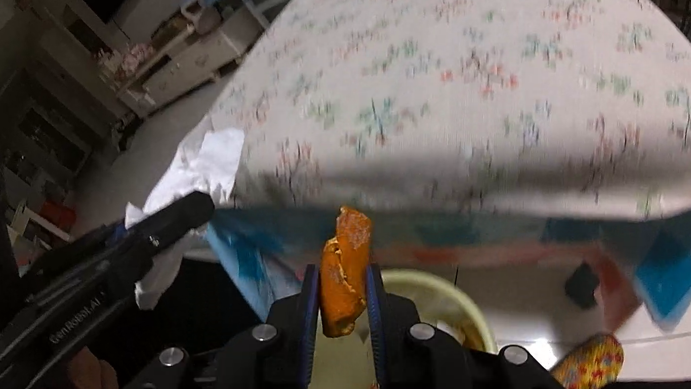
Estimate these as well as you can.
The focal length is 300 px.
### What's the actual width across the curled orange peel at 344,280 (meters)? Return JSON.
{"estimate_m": 0.018}

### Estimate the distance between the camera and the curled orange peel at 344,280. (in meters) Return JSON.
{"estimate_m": 0.111}

